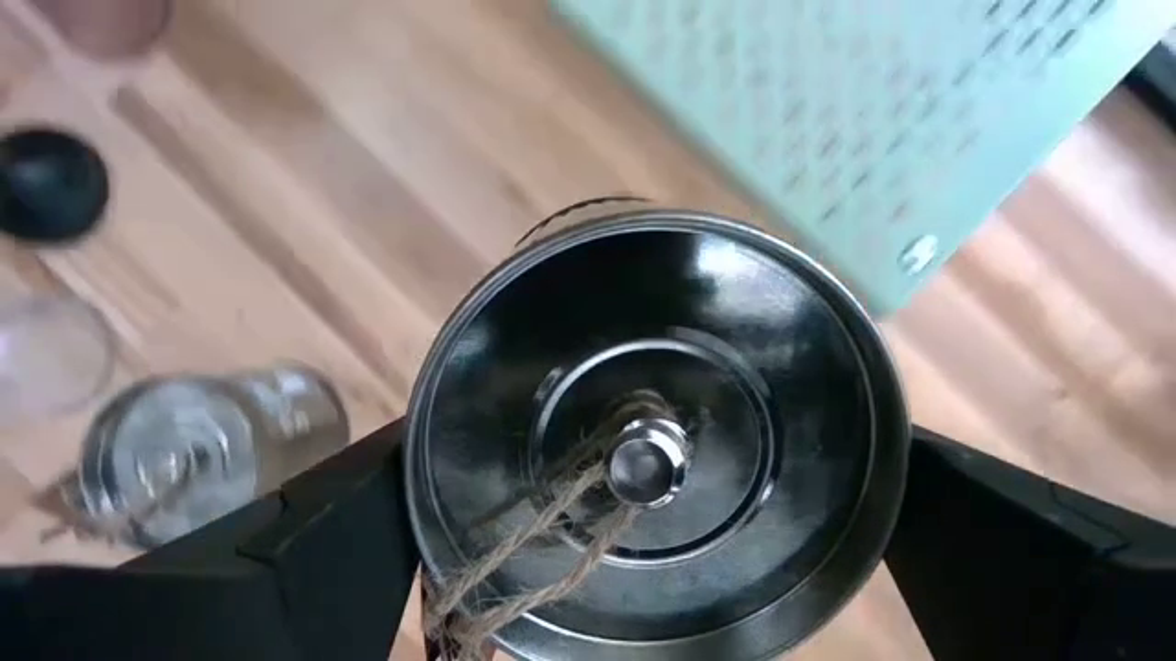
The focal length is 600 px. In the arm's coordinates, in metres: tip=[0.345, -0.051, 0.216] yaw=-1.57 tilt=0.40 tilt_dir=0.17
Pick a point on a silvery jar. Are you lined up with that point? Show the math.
Silvery jar: at (653, 432)
Spot straight below the gripper: (656, 432)
Gap right in the picture ~ -0.001 m
Gap up in the picture ~ 0.004 m
Picture right, in the arm's axes = (cos(yaw), sin(yaw)) = (cos(-1.57), sin(-1.57)) = (0.001, -1.000)
Picture up, in the arm's axes = (-sin(yaw), cos(yaw)) = (1.000, 0.001)
Move = gap right * picture right + gap up * picture up = -0.001 * (0.001, -1.000) + 0.004 * (1.000, 0.001) = (0.004, 0.001) m
Target = tip + move = (0.345, -0.051) + (0.004, 0.001) = (0.349, -0.050) m
Length of the move = sqrt(0.004**2 + 0.001**2) = 0.004 m
Lined up (within 0.02 m)? 0.004 < 0.02, so yes
